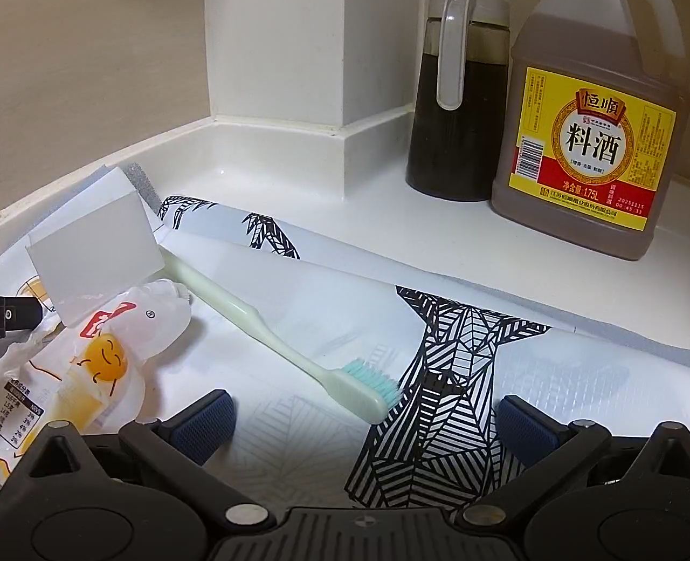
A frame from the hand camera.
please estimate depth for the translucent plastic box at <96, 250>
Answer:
The camera is 159 mm from the translucent plastic box at <96, 250>.
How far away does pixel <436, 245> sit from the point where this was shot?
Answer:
Somewhere near 272 mm.
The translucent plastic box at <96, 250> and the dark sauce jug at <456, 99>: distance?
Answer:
Roughly 247 mm in a straight line.
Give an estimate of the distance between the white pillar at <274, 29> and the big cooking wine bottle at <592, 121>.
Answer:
approx 251 mm
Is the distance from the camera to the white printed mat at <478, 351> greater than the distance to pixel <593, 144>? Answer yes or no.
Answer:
no
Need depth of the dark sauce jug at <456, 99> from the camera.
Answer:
Somewhere near 262 mm.
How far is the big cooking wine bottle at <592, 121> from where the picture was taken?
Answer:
Maybe 222 mm.
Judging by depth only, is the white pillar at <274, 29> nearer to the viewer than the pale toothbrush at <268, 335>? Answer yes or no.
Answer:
no
